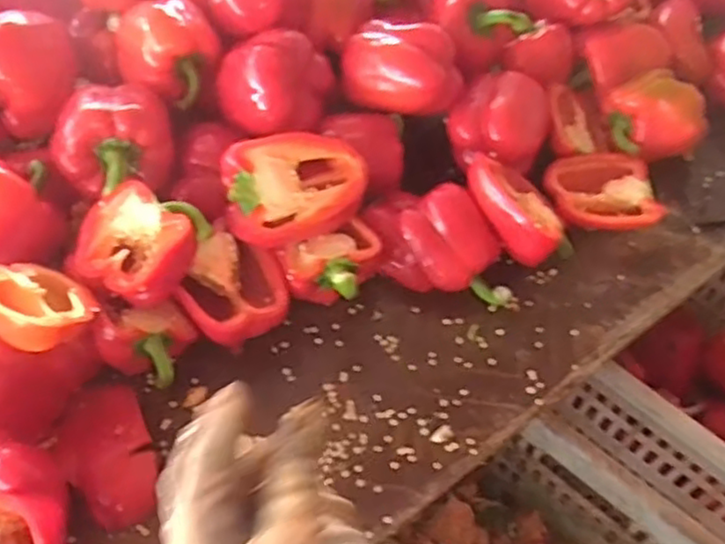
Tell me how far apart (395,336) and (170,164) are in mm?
230

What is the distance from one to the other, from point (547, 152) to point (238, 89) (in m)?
0.28

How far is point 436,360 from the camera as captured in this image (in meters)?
0.55

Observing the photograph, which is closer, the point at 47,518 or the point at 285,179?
the point at 47,518

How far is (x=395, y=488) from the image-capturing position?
0.49 meters

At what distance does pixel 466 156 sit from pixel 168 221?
0.884 feet

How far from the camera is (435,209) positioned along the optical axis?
0.56 meters

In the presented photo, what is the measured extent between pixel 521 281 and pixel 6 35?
0.46 meters

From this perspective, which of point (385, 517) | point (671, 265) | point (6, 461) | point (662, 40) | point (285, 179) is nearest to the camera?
point (6, 461)

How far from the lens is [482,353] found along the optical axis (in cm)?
55.0

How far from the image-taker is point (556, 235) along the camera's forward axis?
543mm

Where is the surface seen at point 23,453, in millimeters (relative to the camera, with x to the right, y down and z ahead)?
(-215, 115, 436)

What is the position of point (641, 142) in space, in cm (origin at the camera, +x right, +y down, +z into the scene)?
(25.0, -11.6, 61.7)

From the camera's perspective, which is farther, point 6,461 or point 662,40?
point 662,40

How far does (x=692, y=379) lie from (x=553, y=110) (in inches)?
15.98

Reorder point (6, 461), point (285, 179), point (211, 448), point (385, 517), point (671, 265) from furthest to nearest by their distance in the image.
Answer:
point (671, 265), point (285, 179), point (385, 517), point (6, 461), point (211, 448)

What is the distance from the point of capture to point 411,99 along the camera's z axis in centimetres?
58.1

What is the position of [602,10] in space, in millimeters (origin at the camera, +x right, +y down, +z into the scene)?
(220, -240, 633)

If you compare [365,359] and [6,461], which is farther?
[365,359]

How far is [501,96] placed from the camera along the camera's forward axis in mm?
598

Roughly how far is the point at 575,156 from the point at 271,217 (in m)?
0.28

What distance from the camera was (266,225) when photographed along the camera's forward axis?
0.52 m

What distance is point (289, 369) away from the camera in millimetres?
543
